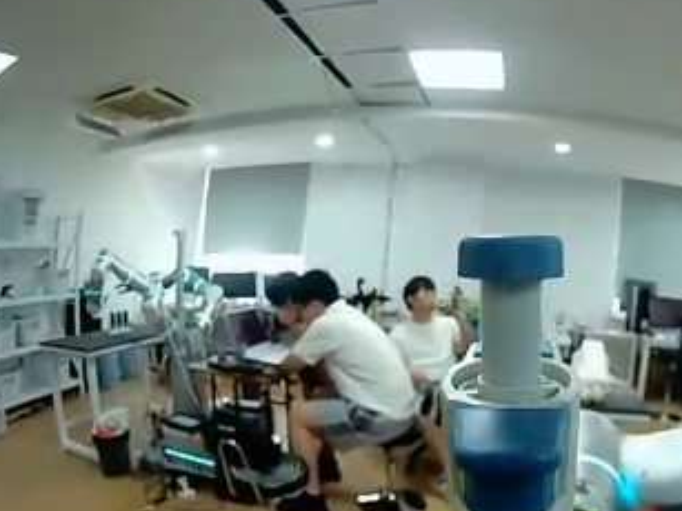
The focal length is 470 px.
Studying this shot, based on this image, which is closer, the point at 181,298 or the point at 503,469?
the point at 503,469

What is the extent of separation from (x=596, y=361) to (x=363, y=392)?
117.8 cm

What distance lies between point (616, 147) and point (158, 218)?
5.35 metres

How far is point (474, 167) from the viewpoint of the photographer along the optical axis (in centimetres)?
524.3

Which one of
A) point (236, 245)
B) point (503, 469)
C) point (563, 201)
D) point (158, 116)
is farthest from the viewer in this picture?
point (236, 245)

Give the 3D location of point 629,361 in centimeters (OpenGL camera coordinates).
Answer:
(297.7, -106.0, -414.9)

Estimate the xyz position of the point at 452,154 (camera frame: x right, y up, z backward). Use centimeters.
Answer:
(115.5, 112.4, -501.5)

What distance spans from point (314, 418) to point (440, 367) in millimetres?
971

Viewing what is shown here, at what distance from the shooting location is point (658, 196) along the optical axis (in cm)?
459.6

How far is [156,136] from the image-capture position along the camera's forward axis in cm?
456.8

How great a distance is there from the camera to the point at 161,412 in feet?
10.22

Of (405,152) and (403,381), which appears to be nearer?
(403,381)

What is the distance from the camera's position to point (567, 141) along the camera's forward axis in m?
3.86

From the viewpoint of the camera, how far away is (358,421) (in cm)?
228.0

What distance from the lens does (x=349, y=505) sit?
2343 mm

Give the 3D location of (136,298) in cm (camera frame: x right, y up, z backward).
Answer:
(-171.3, -26.3, -363.3)

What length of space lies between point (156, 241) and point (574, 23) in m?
5.33

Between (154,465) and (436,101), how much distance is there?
3363 millimetres

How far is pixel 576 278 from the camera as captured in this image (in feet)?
15.85

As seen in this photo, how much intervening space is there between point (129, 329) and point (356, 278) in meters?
2.96

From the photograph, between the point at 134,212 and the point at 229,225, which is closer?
the point at 134,212

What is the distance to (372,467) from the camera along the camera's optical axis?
286.8 centimetres

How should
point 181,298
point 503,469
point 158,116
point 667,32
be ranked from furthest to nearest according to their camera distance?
1. point 158,116
2. point 181,298
3. point 667,32
4. point 503,469
